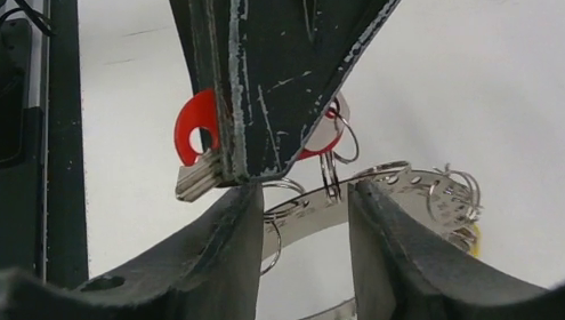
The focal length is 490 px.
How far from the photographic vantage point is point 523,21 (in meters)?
0.525

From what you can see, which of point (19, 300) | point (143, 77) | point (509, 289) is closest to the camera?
point (19, 300)

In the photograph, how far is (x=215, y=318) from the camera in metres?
0.073

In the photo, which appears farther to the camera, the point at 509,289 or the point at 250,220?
the point at 250,220

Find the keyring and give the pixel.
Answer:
(396, 182)

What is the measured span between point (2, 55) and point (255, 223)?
0.433 metres

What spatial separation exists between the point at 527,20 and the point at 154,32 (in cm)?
41.1

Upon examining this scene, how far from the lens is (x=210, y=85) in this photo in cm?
11.8

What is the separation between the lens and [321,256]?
1.206 ft

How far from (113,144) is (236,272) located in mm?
375

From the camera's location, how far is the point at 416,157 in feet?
1.376

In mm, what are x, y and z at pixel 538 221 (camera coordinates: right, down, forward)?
(201, 48, 378)

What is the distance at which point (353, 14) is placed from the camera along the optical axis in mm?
126

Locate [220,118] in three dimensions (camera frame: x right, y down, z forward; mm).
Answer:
(-14, -10, 113)

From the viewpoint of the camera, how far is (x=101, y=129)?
450 mm

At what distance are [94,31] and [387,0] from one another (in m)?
0.477

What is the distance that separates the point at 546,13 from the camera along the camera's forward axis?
0.532 meters

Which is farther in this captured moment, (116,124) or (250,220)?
(116,124)
